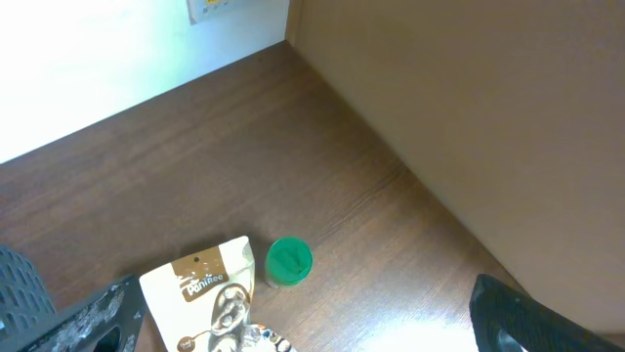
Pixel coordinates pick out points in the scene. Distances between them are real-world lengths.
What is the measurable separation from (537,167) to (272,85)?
508mm

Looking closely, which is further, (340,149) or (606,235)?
(340,149)

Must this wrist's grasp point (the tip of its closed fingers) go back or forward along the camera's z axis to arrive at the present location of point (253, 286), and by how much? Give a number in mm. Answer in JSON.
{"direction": "forward", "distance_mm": 390}

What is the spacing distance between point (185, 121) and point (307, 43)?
323 mm

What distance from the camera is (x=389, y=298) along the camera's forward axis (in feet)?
1.756

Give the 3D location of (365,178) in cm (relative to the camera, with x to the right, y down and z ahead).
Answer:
(11.1, 0.7, 63.2)

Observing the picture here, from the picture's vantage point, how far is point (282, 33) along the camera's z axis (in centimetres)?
73.9

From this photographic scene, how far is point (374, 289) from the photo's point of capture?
0.537 meters

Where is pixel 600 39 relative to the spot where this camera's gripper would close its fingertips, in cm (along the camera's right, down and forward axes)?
(31.6, -18.2, 24.7)

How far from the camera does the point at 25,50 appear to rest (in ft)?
1.342

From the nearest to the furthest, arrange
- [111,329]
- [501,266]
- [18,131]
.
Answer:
[111,329] → [18,131] → [501,266]

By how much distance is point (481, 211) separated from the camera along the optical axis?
0.577 metres

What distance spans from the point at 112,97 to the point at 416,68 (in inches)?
20.86

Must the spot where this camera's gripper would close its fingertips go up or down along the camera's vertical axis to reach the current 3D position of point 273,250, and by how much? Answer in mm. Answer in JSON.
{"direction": "down", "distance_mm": 73}

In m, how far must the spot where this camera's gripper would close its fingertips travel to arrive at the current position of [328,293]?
0.456

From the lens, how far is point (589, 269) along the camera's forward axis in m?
0.477

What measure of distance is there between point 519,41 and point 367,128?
32.9cm

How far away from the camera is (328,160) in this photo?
63.4 cm

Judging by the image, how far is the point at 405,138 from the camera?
2.073ft

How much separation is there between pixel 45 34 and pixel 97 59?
7.4 cm

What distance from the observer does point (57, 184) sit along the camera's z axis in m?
0.513

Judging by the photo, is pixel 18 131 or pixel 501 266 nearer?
pixel 18 131

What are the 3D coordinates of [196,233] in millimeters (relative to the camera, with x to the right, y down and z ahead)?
(-186, 96, 522)

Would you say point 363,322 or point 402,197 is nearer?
point 363,322

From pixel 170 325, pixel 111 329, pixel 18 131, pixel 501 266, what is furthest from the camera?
pixel 501 266

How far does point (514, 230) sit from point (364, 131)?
33.3cm

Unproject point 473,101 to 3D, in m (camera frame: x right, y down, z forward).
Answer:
(0.252, -0.114, 0.487)
